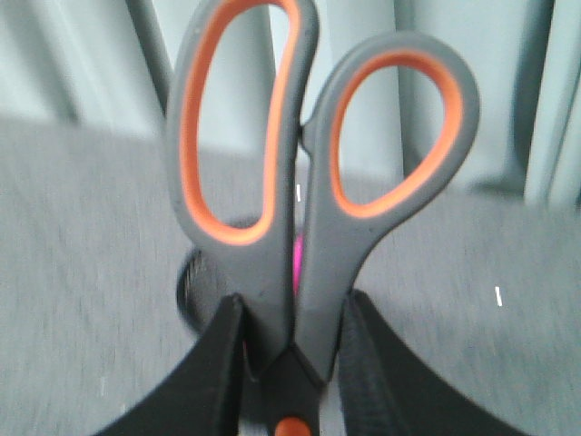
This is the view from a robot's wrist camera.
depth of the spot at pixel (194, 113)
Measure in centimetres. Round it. 11
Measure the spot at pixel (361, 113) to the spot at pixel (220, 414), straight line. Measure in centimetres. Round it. 39
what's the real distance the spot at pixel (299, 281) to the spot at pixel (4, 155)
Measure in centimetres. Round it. 56
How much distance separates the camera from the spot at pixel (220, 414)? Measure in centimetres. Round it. 7
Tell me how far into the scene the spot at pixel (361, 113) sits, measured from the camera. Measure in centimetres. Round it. 43
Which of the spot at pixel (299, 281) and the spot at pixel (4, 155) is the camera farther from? spot at pixel (4, 155)
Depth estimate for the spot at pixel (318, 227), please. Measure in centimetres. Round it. 10
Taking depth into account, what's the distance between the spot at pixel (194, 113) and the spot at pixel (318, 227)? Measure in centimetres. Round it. 4
